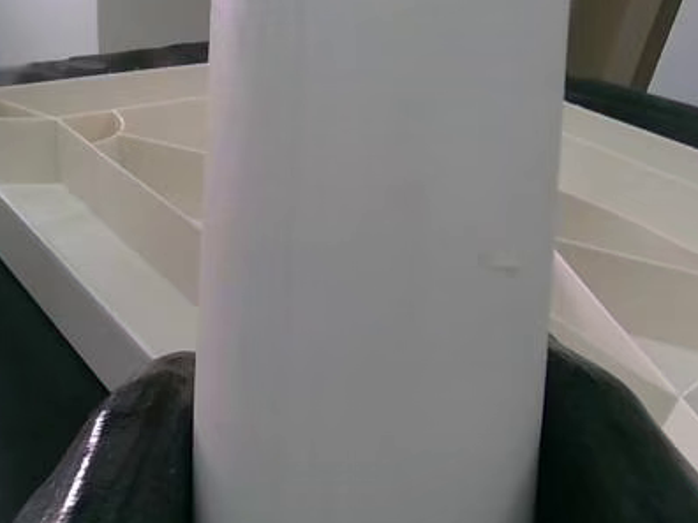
Operator: Report the depth value at the spot at pixel [319, 256]. In centimeters, please. Format: JSON
Robot: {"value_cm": 6.4}
Operator: What's the spatial distance between the spot at pixel [452, 286] and the spot at pixel [171, 430]? In centimeters, please. Format: JSON
Robot: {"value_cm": 3.1}
Operator: what is distance of the spot at pixel [397, 428] to the camera
In centimeters, please. Format: JSON
Robot: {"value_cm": 6.4}
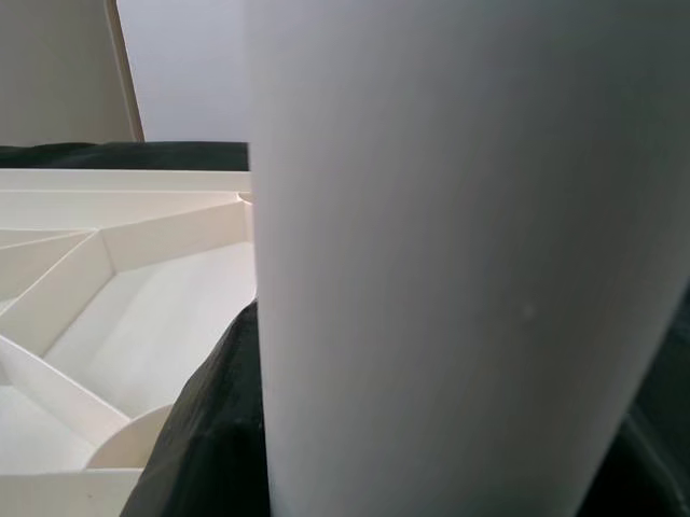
Operator: Report the depth value at the spot at pixel [266, 438]. In centimeters, please. Format: JSON
Robot: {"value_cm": 6.1}
Operator: What's the spatial distance between the spot at pixel [225, 348] and the spot at pixel [617, 61]? In centimeters, please. Format: JSON
Robot: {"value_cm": 6.5}
Operator: what is distance of the spot at pixel [561, 308] to the camera
In centimeters, please. Format: JSON
Robot: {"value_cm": 4.9}
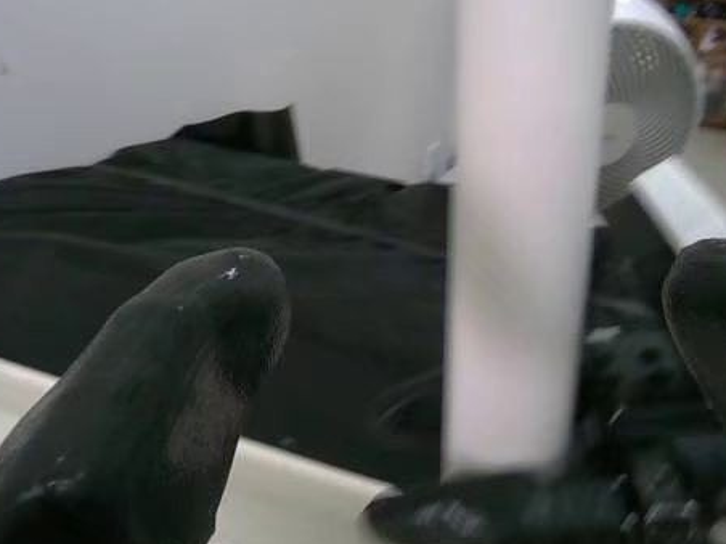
Operator: Report the depth value at the spot at pixel [132, 374]. In centimeters, please. Format: JSON
Robot: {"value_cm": 6.7}
Operator: What's the spatial distance between the spot at pixel [224, 145] and the spot at pixel [132, 374]? In centimeters, please. Format: JSON
Robot: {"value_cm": 74.1}
Operator: what is distance of the spot at pixel [569, 312] to the camera
In centimeters, please. Format: JSON
Robot: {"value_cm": 16.3}
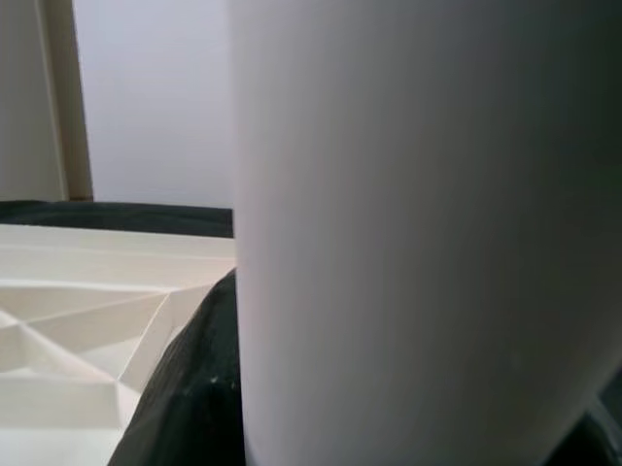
Operator: Report the depth value at the spot at pixel [51, 328]. In centimeters, please. Format: JSON
Robot: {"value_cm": 29.9}
Operator: What's the spatial distance between the spot at pixel [51, 328] and the spot at pixel [422, 426]? In centimeters, please. Format: JSON
Robot: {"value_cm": 32.4}
Operator: what is distance of the spot at pixel [40, 341] to the camera
In centimeters, please. Format: JSON
Robot: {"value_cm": 27.8}
